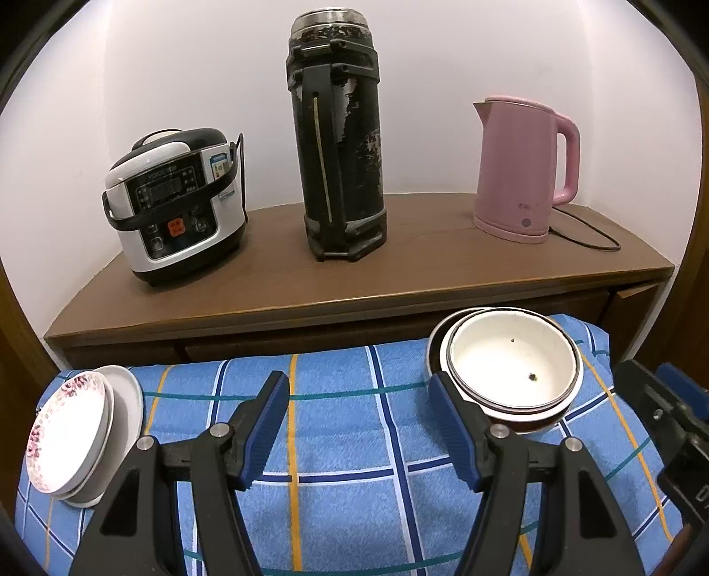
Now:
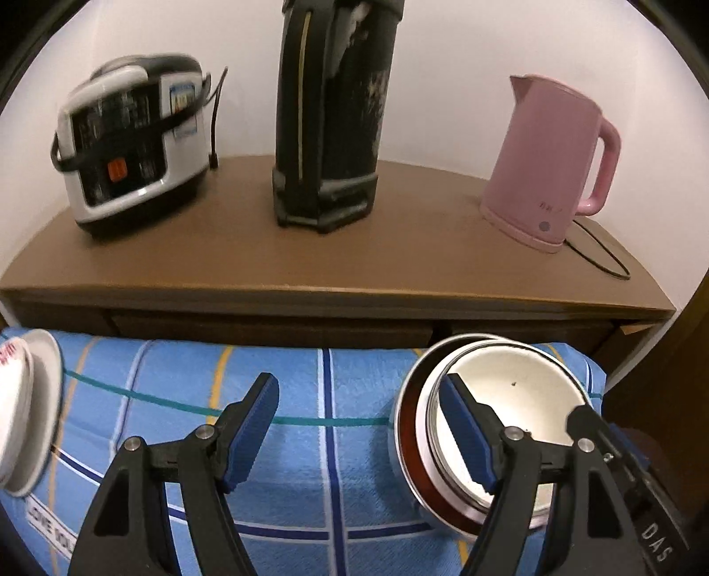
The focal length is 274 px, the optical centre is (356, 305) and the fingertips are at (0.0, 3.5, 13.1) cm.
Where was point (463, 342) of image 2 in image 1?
[465, 314]
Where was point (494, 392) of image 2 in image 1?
[499, 348]
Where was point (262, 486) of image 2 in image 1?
[337, 441]
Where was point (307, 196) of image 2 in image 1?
[335, 235]
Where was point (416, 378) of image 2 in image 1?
[434, 346]
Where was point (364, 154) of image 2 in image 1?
[373, 196]
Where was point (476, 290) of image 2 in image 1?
[477, 282]
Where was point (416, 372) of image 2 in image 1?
[435, 338]
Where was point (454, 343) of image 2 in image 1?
[459, 316]
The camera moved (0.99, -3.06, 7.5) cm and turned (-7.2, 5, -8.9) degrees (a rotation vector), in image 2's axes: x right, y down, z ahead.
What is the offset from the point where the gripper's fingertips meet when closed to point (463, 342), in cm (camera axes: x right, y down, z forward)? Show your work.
In image 1: (465, 314)
Lens distortion: small
Without the rotation = (465, 314) rotated by (7.2, -5, 8.9) degrees = (438, 294)
Shift in y = 294 - 342 = -48 px
Pixels from centre = 294 - 305 = -11 px
Depth = (focal length × move down - pixels from centre × move ahead) / shift = (274 × (-3.06) - (-11) × 7.5) / (-48) = (-838.44 - (-82.5)) / (-48) = -755.94 / (-48) = 15.7 cm
Right of the camera ≈ 6.5 cm
Down from the camera ≈ 2.3 cm
Offset = (right, down, depth) - fingertips = (6.5, 2.3, 15.7) - (0.0, 3.5, 13.1) = (6.5, -1.2, 2.6) cm
Between the fingers? no
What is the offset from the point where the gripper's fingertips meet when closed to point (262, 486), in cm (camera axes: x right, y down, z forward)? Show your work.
In image 1: (337, 441)
Lens distortion: too large to triangulate
Estimated depth ≈ 13.1 cm
Right of the camera ≈ -5.7 cm
Down from the camera ≈ 10.9 cm
Offset = (right, down, depth) - fingertips = (-5.7, 10.9, 13.1) - (0.0, 3.5, 13.1) = (-5.7, 7.4, 0.0) cm
Between the fingers? no
